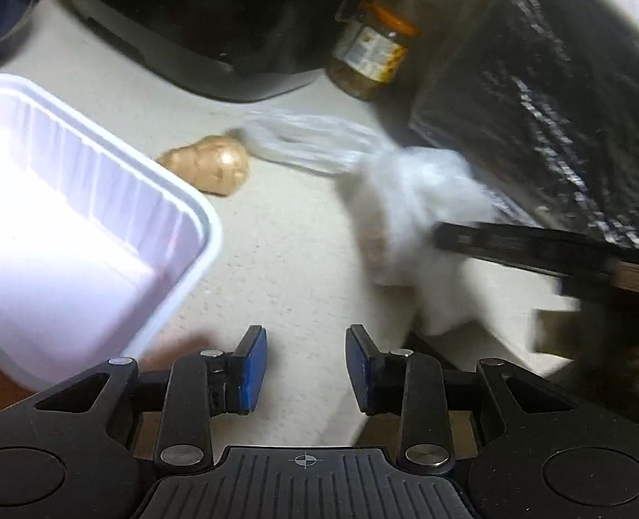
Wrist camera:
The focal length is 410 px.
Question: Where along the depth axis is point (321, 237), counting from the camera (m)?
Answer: 0.300 m or so.

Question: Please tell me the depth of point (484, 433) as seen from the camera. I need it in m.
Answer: Depth: 0.079 m.

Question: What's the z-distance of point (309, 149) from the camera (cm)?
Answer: Around 32.3 cm.

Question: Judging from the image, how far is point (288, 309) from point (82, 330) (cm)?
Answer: The distance is about 11.9 cm.

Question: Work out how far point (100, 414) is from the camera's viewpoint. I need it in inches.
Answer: Maybe 2.6 in.

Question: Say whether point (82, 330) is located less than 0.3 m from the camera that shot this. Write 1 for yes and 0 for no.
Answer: 1

